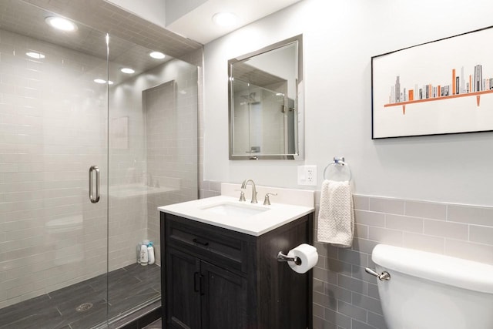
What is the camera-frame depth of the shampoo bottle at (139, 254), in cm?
222.9
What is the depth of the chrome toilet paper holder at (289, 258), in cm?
118.4
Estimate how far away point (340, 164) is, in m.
1.386
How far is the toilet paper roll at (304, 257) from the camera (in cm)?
115.8
